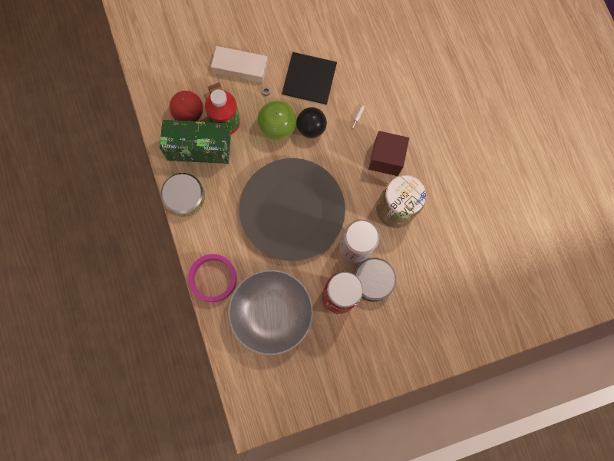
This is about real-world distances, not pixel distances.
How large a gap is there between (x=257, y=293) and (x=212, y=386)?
0.797m

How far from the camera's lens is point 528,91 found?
4.270ft

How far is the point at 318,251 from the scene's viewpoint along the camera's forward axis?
119.7 centimetres

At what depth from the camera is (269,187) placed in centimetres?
123.4

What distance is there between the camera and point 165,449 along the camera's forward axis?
5.992 feet

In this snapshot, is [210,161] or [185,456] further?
[185,456]

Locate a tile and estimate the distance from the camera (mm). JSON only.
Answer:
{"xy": [309, 77], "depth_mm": 1287}

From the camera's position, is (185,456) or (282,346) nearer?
(282,346)

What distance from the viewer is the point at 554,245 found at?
1232 mm

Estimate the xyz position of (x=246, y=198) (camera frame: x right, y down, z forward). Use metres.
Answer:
(-0.123, -0.065, 1.218)

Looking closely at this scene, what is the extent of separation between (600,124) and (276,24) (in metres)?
0.739

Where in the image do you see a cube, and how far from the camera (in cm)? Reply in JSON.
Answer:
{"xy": [388, 153], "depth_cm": 119.6}

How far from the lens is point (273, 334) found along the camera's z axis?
1.173 metres

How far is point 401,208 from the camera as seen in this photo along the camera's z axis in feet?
3.667

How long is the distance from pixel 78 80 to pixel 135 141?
0.305 metres

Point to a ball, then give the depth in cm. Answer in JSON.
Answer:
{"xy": [311, 122], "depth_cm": 120.7}

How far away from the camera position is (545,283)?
121.5cm

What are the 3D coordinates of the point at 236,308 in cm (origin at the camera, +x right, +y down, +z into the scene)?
(-13.8, 15.2, 116.1)

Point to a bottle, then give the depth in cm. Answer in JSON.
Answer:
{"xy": [222, 109], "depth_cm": 116.0}

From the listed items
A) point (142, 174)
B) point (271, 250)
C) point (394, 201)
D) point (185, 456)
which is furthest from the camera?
point (142, 174)

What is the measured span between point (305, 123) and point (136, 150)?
39.18 inches
